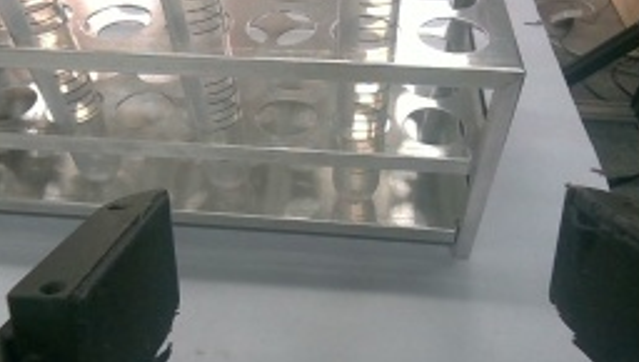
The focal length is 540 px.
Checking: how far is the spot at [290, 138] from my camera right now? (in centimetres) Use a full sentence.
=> In camera coordinates, the spot at [290, 138] has a depth of 16.4 cm.
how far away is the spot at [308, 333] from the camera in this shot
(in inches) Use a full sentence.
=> The distance between the lens and the spot at [308, 333] is 6.5 in.
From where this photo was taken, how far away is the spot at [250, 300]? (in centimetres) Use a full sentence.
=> From the lens, the spot at [250, 300] is about 17.4 cm away.
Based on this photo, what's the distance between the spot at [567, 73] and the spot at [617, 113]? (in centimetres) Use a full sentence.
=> The direct distance between the spot at [567, 73] and the spot at [617, 113] works out to 18.6 cm.
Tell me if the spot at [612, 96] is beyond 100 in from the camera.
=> no
